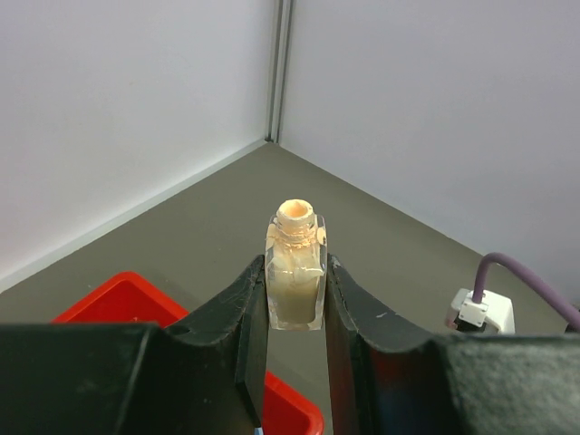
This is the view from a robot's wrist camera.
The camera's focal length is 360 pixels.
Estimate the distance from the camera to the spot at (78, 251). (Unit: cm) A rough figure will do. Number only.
53
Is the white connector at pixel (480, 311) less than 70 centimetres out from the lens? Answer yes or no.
Yes
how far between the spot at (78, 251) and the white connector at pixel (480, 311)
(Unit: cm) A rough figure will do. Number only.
54
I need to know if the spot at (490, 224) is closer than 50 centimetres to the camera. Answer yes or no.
No
